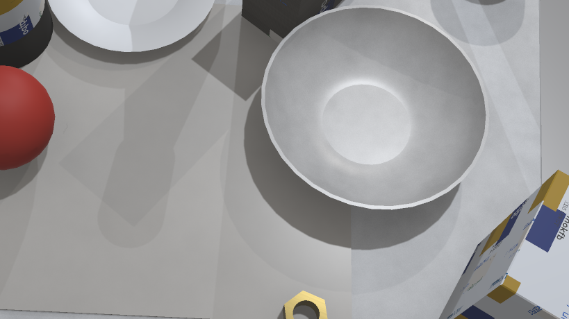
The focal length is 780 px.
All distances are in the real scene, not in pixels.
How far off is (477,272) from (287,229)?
158 mm

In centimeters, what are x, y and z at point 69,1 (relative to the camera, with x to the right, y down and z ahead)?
(-19.5, -14.4, 70.4)

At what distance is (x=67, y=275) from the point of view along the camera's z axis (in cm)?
61.5

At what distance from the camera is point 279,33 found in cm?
70.4

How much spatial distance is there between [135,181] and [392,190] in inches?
8.48

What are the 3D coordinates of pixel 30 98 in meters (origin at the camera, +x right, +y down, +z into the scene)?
(-0.196, -0.047, 0.599)

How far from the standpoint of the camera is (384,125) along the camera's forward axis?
0.69 metres

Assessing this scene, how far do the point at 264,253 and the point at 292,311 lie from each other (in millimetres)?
58

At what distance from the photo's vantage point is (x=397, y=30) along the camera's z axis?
700 millimetres

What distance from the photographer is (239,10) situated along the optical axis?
2.396ft

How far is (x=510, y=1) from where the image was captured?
76.5 centimetres

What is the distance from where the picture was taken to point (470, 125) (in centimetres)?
66.8

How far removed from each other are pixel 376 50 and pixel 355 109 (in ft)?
0.20

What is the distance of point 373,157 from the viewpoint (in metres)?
0.68

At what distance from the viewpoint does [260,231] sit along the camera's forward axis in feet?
2.12

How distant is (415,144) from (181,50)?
22.7cm

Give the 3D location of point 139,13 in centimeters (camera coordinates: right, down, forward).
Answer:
(-13.3, -13.4, 71.4)

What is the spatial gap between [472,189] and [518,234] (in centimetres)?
17.0
